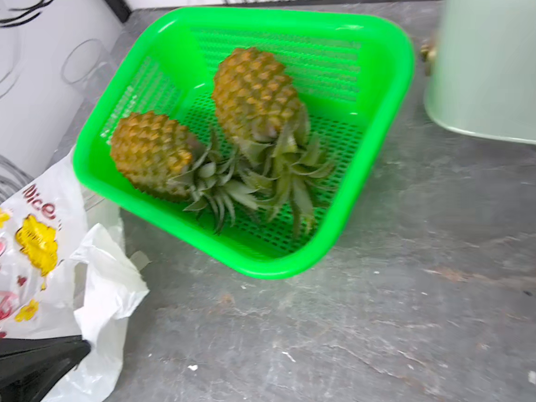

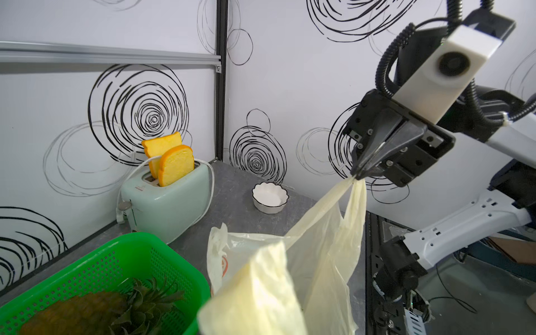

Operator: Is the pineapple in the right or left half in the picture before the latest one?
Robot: Left
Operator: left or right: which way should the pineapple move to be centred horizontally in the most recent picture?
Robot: Right
